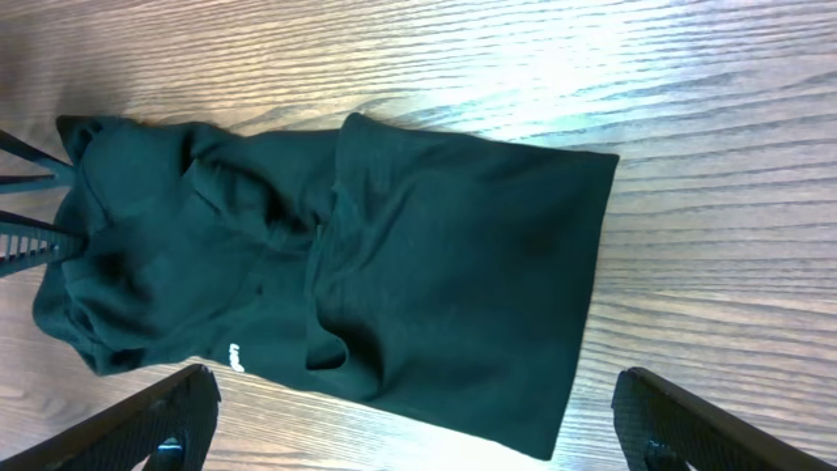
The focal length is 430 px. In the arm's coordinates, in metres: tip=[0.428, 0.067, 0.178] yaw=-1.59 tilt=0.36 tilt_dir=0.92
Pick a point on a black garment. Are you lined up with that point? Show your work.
Black garment: at (368, 250)
Going straight down, the gripper lands at: (499, 233)
Gap right in the image ≈ -0.080 m
Gap up in the image ≈ -0.015 m
Image right, in the arm's axes = (cos(yaw), sin(yaw)) = (cos(-1.59), sin(-1.59)) = (-0.019, -1.000)
Image up, in the arm's axes = (-sin(yaw), cos(yaw)) = (1.000, -0.019)
Move = gap right × image right + gap up × image up = -0.080 × (-0.019, -1.000) + (-0.015) × (1.000, -0.019) = (-0.013, 0.080) m
Target = tip + move = (0.428, 0.067) + (-0.013, 0.080) = (0.415, 0.147) m
Distance to move = √((-0.013)² + 0.080²) = 0.081 m
Lined up (within 0.02 m)? 0.081 ≥ 0.02, so no
